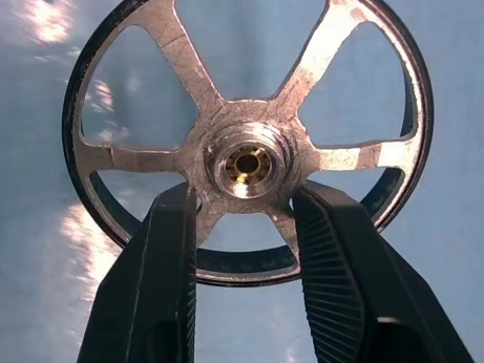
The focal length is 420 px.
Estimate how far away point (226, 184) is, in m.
0.097
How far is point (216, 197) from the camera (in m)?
0.098
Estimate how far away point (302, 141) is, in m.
0.094
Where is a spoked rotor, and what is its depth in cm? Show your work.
Position in the image: (248, 152)
Endpoints: (85, 205), (405, 29)
Size in pixels = √((405 - 85)² + (205 - 29)²) = 365 px
Physical size ≈ 8.2 cm
Distance = focal length × physical size / size in pixels = 420 × 8.2 / 365 = 9.4 cm
